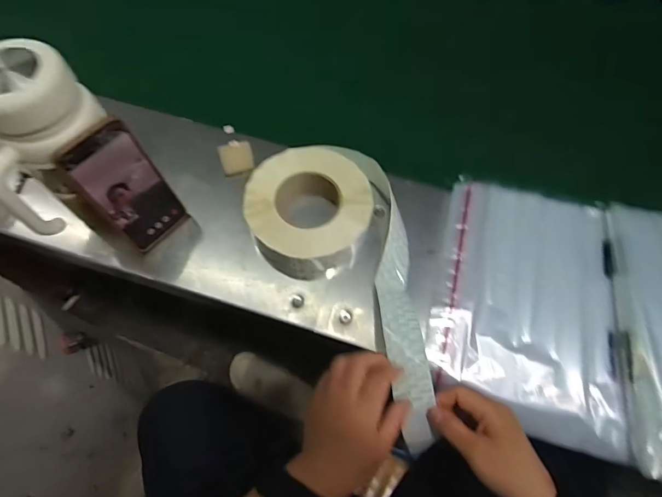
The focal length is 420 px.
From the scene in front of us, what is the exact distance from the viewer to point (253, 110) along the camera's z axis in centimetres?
82.5

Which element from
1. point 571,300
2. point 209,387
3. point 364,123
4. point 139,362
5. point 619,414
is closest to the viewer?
point 619,414

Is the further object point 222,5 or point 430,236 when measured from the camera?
point 222,5

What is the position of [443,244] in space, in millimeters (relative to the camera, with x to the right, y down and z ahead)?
(141, -4, 527)

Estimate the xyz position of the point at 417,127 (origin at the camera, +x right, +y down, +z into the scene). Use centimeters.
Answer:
(14.1, -19.6, 68.2)

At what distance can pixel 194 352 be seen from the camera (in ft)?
3.698

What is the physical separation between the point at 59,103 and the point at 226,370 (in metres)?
0.858

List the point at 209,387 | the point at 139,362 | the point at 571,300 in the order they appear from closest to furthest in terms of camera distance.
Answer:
the point at 571,300 → the point at 209,387 → the point at 139,362

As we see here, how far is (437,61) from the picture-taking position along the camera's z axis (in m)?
0.628

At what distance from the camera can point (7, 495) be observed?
0.636 meters

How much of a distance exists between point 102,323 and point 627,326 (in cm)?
113.2

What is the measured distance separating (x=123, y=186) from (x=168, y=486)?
427 millimetres

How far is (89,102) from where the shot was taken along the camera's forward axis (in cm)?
42.2

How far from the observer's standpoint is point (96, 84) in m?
0.765

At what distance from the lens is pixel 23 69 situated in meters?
0.369

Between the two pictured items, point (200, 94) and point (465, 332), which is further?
point (200, 94)

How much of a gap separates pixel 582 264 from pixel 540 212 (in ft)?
0.262

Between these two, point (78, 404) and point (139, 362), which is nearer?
point (78, 404)

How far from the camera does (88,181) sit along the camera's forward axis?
16.72 inches

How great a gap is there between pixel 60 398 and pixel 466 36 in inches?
32.28

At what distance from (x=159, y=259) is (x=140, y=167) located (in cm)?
12.6

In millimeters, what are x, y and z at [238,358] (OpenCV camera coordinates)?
(-244, 290, 1103)

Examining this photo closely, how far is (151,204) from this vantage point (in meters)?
0.492
